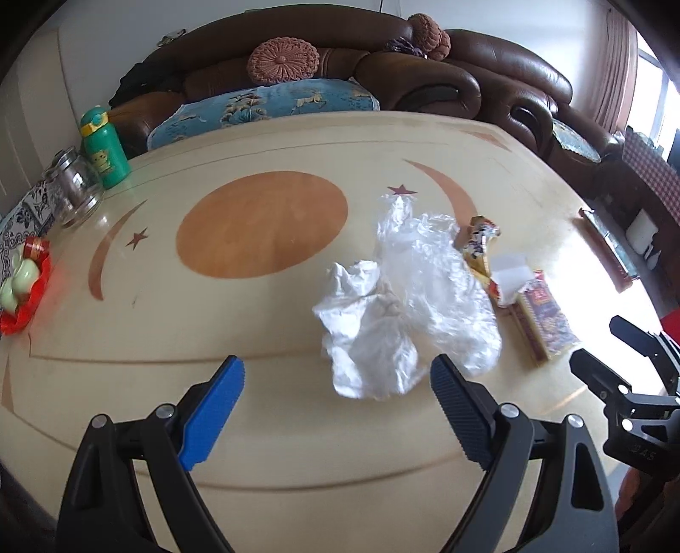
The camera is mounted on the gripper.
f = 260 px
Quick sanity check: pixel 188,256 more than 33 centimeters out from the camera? No
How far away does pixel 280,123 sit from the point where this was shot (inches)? 18.8 inches from the camera.
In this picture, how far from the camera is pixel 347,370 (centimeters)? Roughly 15.3 centimeters.
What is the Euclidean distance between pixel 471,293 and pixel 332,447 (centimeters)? Straight line: 14.7 centimeters.
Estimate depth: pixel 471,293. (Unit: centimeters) Close to 17.5 centimeters.
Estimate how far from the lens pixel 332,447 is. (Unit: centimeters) Its depth is about 15.0 centimeters.
